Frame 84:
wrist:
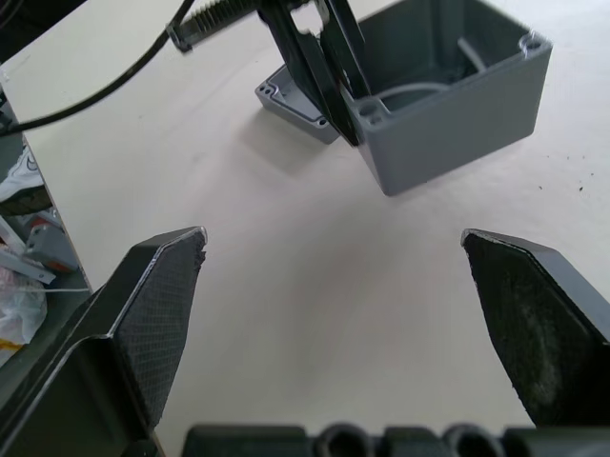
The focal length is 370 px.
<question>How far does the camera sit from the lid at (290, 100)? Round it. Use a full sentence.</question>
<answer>The distance between the lens and the lid at (290, 100) is 0.26 m.</answer>
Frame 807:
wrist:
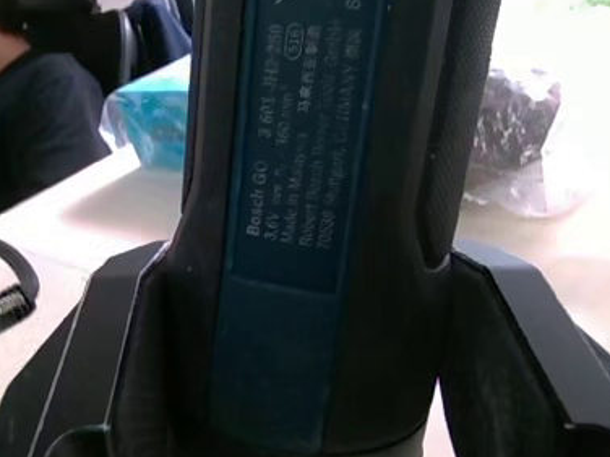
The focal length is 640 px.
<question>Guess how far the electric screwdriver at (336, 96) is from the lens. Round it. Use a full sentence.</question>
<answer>The camera sees the electric screwdriver at (336, 96) at a depth of 0.07 m.</answer>
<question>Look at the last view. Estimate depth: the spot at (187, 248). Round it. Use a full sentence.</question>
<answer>The photo places the spot at (187, 248) at a depth of 0.08 m.</answer>
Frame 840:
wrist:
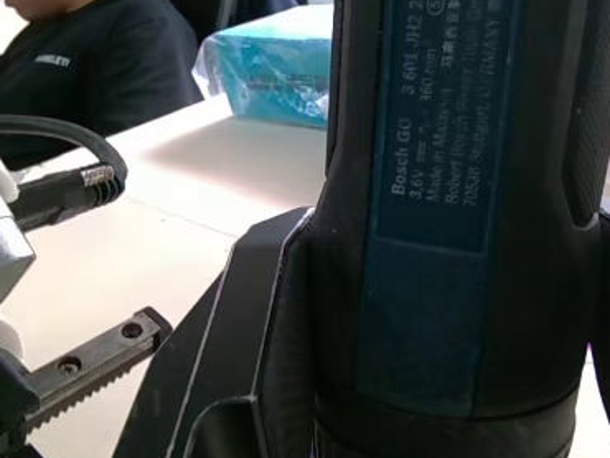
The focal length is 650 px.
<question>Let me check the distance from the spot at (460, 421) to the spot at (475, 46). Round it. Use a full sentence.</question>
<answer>Taking depth into account, the spot at (460, 421) and the spot at (475, 46) are 0.04 m apart.</answer>
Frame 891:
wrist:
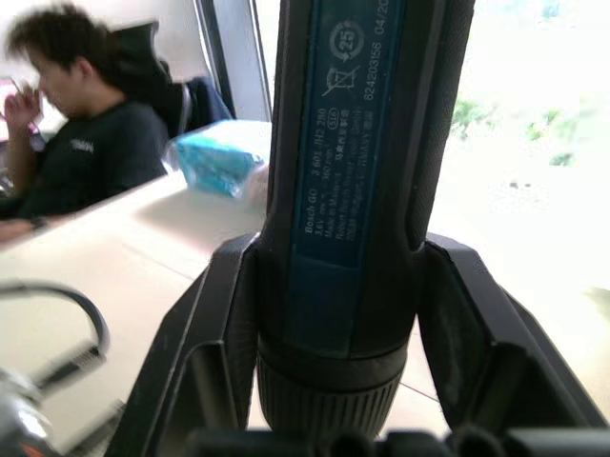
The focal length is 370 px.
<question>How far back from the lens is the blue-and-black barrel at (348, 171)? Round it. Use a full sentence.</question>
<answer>The camera sees the blue-and-black barrel at (348, 171) at a depth of 0.07 m.</answer>
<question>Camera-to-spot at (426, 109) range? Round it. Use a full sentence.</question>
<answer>Seen from the camera, the spot at (426, 109) lies at a depth of 0.06 m.</answer>
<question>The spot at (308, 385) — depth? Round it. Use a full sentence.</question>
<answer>Measured from the camera, the spot at (308, 385) is 0.08 m away.</answer>
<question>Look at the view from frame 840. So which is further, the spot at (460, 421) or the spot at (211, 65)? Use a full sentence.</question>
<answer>Of the spot at (460, 421) and the spot at (211, 65), the one farther from the camera is the spot at (211, 65).</answer>
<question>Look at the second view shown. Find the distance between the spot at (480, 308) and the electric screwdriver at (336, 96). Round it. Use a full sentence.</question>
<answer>Measured in 3D, the distance from the spot at (480, 308) to the electric screwdriver at (336, 96) is 0.03 m.</answer>
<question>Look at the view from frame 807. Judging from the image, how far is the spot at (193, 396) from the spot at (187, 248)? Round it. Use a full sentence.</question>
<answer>The real-world distance between the spot at (193, 396) and the spot at (187, 248) is approximately 0.02 m.</answer>
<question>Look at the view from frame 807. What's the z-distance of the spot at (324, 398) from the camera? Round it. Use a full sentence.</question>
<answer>The z-distance from the camera to the spot at (324, 398) is 0.08 m.</answer>
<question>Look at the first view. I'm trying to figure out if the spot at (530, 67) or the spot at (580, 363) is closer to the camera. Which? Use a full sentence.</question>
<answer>Comparing the spot at (530, 67) with the spot at (580, 363), the nearer to the camera is the spot at (580, 363).</answer>
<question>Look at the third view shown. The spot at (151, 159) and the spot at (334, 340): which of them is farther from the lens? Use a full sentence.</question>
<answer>When the spot at (151, 159) and the spot at (334, 340) are compared by camera distance, the farther is the spot at (151, 159).</answer>
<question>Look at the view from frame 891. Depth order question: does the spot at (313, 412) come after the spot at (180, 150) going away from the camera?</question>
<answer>Nope</answer>
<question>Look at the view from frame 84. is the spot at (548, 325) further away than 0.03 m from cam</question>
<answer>Yep</answer>
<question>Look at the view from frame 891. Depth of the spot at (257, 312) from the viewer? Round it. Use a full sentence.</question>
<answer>From where the picture was taken, the spot at (257, 312) is about 0.08 m away.</answer>
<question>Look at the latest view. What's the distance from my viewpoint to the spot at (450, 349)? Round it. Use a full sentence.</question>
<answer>Along the camera's viewing axis, the spot at (450, 349) is 0.07 m out.</answer>
